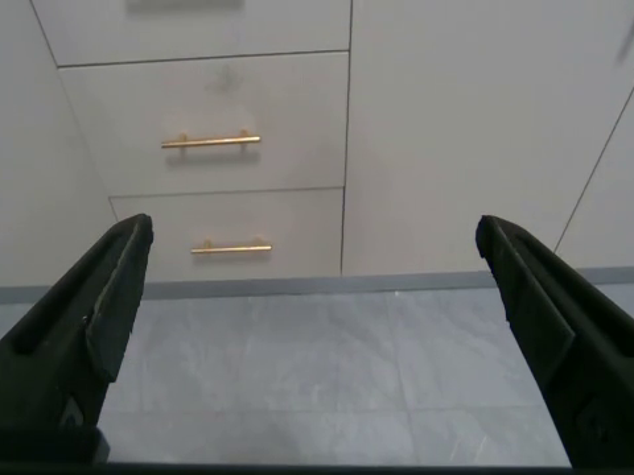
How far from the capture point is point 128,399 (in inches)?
32.25

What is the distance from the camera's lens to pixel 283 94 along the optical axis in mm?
664

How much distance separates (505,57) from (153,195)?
630 mm

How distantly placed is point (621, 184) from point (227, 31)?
754 mm

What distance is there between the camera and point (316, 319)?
0.936 meters

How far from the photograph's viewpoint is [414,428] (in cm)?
79.5

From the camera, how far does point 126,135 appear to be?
27.15 inches

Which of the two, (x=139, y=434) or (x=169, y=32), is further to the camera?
(x=139, y=434)

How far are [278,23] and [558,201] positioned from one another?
0.621 m

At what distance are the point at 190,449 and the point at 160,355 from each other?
8.09 inches

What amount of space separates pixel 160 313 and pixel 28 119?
47.5 centimetres

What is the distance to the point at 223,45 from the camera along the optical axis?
1.998 feet

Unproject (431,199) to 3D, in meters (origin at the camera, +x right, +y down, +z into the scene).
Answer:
(0.215, -0.072, 0.842)

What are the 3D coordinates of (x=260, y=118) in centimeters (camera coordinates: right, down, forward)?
(-9.2, -19.2, 68.5)

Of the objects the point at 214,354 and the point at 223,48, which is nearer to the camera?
the point at 223,48

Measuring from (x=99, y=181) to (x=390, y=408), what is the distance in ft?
2.240

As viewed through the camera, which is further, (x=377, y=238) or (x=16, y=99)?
(x=377, y=238)

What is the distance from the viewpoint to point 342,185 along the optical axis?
79.7 centimetres

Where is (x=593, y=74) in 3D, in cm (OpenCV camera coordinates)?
(41.8, -24.8, 68.0)

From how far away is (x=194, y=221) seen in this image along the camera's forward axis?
0.833 meters

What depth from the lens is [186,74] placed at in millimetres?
630
